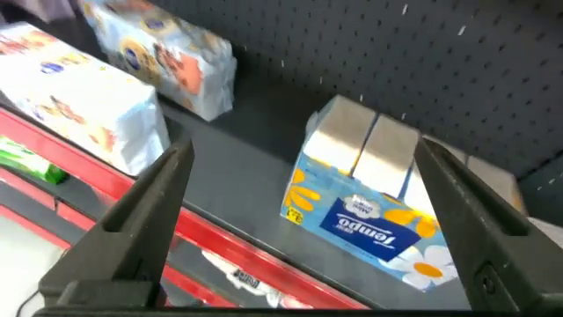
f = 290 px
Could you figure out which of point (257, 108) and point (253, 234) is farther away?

point (257, 108)

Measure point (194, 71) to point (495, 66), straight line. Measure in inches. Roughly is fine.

16 inches

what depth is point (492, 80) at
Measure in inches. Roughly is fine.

16 inches

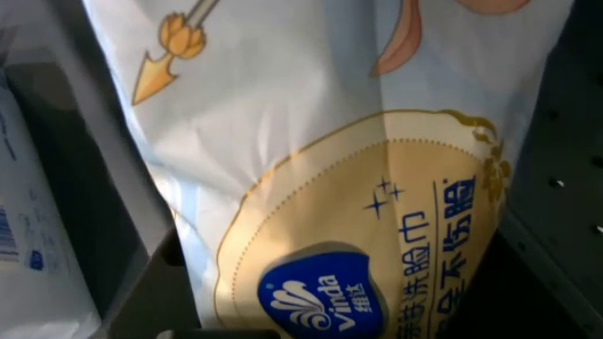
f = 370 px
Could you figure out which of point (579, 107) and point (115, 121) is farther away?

point (115, 121)

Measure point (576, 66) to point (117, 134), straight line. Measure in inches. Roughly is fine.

10 inches

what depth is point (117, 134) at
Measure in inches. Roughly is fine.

10 inches

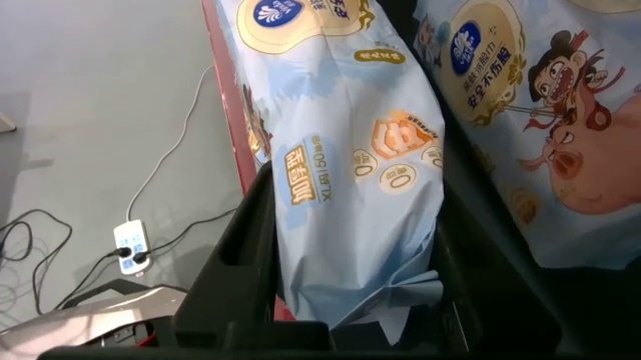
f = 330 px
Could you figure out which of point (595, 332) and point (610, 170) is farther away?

point (595, 332)

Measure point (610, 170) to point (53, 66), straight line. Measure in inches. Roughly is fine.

76 inches

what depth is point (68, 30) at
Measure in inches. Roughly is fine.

60 inches

